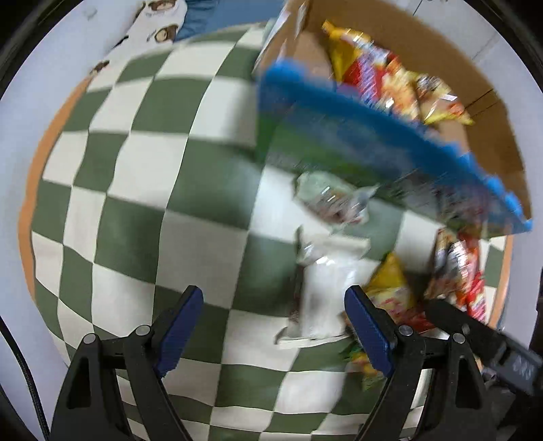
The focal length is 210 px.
The z-distance from the camera to the spot at pixel (271,248) is 17.3 cm.
The range offset of the spot at pixel (429,116) beyond the spot at pixel (310,147) is 4.8 cm.
From the viewpoint of this photo, the spot at pixel (382,214) is 18.1 cm away.
The direct distance between the spot at pixel (310,147) and the spot at pixel (129,170) works out to 16.8 cm.
The range from the camera to the spot at pixel (187,60) is 16.7 cm.
The 3D distance between the spot at pixel (271,248) and the spot at pixel (429,116) comes to 23.6 cm.
The z-distance from the camera to the spot at pixel (129,170) is 16.3 cm.
